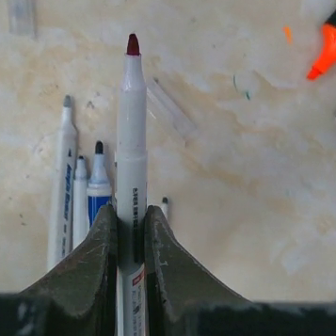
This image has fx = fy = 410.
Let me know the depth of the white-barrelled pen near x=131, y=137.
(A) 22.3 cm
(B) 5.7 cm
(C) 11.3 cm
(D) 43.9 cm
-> (C) 11.3 cm
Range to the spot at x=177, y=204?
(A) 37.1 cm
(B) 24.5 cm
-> (B) 24.5 cm
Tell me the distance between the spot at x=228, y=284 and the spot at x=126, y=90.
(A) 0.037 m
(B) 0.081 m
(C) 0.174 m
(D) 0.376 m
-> (C) 0.174 m
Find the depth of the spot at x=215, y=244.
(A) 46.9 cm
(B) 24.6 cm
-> (B) 24.6 cm
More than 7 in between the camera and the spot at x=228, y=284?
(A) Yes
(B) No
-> (A) Yes
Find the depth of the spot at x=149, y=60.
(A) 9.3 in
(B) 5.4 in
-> (A) 9.3 in
